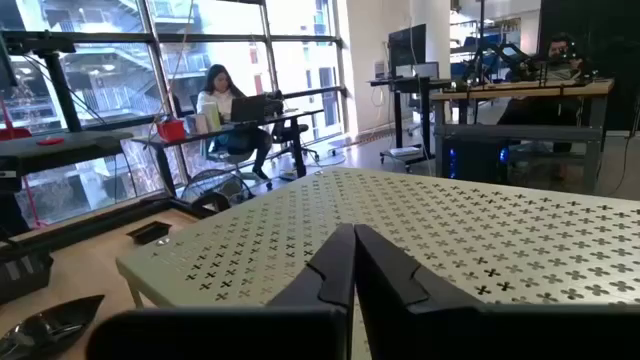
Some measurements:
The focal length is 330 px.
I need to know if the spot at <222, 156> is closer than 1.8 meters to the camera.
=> Nope
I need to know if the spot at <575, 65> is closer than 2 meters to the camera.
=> Nope
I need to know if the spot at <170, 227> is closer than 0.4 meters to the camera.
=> Nope
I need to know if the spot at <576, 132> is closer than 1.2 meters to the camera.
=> Nope
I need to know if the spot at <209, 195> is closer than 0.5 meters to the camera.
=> Nope
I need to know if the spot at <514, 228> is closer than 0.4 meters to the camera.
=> Yep
